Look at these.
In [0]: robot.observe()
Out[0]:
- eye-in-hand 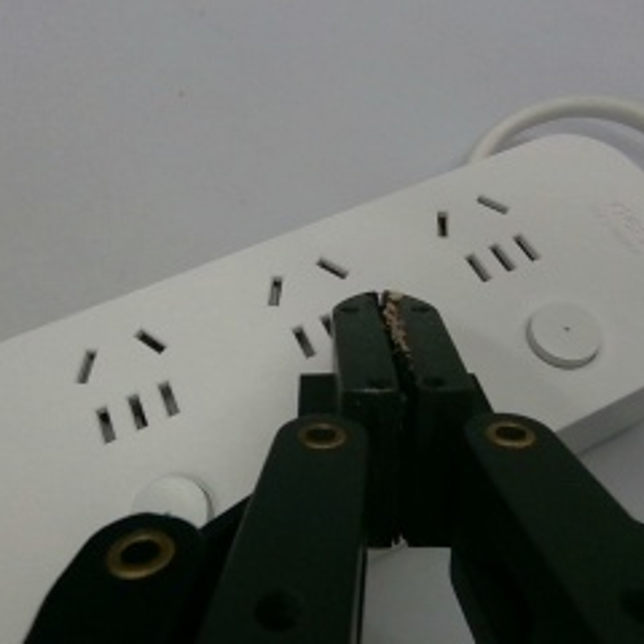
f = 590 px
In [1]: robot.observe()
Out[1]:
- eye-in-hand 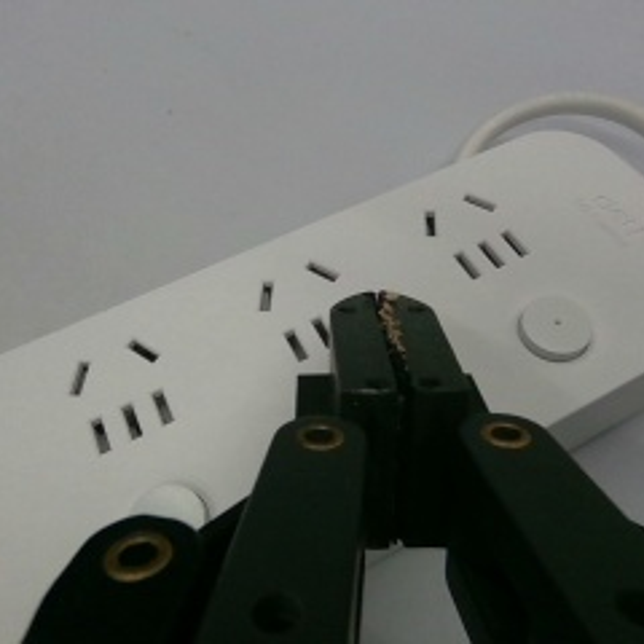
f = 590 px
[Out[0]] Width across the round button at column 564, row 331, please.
1.5 centimetres
